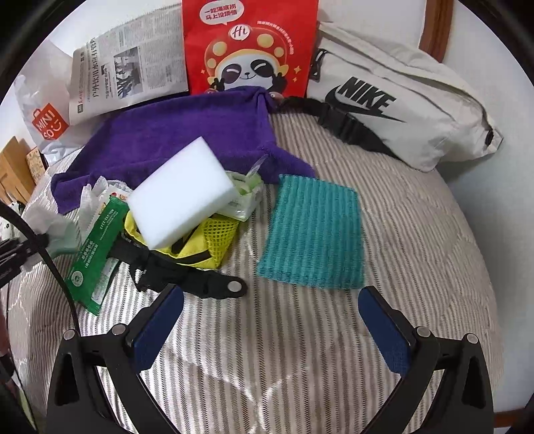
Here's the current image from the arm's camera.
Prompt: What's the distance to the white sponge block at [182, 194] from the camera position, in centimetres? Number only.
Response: 13

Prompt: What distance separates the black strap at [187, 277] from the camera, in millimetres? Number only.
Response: 157

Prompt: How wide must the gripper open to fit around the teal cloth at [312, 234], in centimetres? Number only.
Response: 9

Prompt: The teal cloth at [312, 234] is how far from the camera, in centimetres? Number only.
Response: 17

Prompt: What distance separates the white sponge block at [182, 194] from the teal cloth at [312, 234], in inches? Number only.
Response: 4

